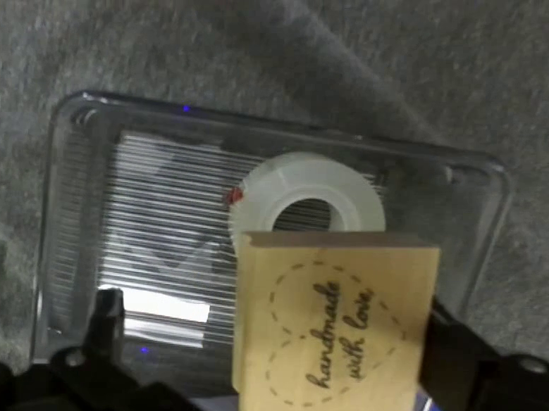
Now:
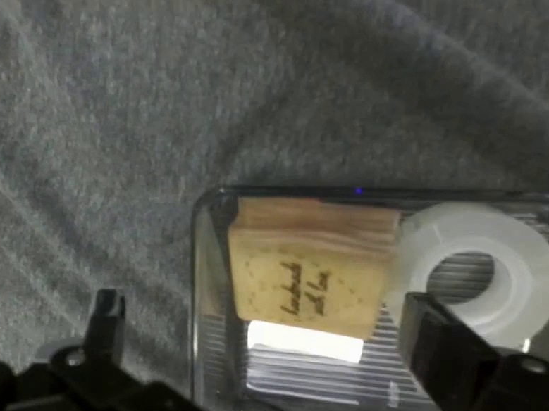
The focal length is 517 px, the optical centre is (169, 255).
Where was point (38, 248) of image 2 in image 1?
out of view
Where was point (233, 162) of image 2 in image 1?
[54, 83]
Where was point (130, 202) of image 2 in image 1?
out of view
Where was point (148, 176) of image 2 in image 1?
out of view
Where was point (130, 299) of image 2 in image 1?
out of view
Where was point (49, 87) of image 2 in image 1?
out of view
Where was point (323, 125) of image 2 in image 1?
[147, 50]
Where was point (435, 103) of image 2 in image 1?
[253, 39]
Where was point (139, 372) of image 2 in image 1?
out of view
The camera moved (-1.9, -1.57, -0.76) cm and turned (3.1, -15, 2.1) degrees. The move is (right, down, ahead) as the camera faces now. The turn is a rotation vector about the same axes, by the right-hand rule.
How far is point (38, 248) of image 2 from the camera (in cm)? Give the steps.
Same point in image 1: out of view, so can't triangulate
Estimated depth ≈ 24.3 cm
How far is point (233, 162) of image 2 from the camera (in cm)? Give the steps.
Same point in image 1: (54, 83)
Lens distortion: small
Corrected for the turn = (54, 83) rotated by (-3.1, 15, -2.1) degrees = (186, 119)
Parallax in x = 186 - 233 = -47 px
Pixels from centre = 186 - 169 = 17 px
Depth = (focal length · move right - pixels from centre · move ahead) / parallax = (517 · (-1.9) - 17 · (-0.76)) / (-47) = (-982.3 - (-12.92)) / (-47) = -969.38 / (-47) = 20.6 cm
